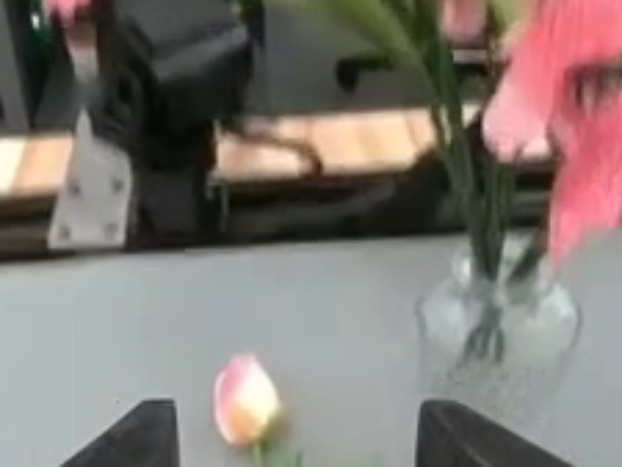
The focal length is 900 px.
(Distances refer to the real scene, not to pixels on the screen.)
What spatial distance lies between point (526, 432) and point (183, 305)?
0.207m

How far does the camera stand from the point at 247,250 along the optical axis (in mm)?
572

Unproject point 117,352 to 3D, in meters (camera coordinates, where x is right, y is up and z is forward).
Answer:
(-0.110, -0.067, 0.495)

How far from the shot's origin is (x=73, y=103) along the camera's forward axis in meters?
2.247

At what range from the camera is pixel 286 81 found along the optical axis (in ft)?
8.968

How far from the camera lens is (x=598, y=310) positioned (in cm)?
52.6

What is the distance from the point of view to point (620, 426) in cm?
45.5

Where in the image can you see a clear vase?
(498, 316)

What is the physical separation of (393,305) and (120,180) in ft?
0.715

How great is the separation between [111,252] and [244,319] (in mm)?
110

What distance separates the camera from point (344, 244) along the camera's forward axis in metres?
0.576

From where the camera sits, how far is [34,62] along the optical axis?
2.137 metres

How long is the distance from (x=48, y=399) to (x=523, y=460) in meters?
0.418

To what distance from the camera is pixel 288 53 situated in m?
2.883

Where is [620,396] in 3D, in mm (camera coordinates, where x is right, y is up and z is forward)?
(156, -84, 471)
